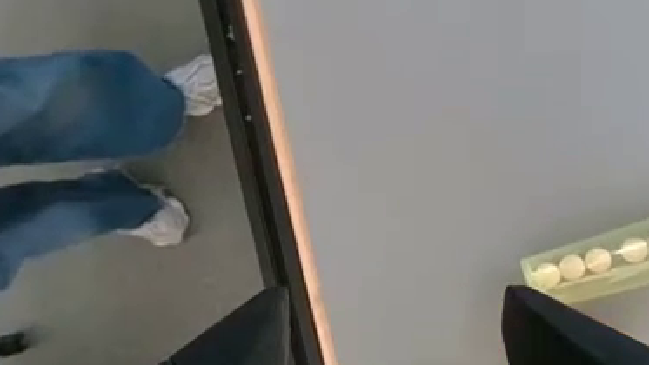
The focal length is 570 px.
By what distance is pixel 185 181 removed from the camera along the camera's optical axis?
1.174 meters

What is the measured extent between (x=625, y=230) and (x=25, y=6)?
1414mm

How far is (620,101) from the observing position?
8.41 inches

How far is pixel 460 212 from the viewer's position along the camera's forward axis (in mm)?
235

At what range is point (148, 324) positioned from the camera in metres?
1.245

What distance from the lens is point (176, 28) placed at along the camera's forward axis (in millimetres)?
1184

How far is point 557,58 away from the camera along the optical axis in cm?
22.1

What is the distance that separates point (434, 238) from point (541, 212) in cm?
4.5

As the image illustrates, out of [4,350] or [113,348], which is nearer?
[113,348]

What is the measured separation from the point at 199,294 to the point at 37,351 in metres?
0.481

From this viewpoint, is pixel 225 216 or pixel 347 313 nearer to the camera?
pixel 347 313

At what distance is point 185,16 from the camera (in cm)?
117.8

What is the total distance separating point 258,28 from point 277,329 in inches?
7.85

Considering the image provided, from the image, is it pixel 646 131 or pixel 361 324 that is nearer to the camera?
pixel 646 131

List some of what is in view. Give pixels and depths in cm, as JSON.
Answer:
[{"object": "yellow-green bottle", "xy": [620, 252], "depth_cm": 20.1}]

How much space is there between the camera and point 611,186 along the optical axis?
0.215 m

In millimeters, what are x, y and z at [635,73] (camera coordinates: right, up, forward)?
(119, 41, 212)

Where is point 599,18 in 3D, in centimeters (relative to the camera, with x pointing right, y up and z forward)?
(10.6, 6.3, 21.5)
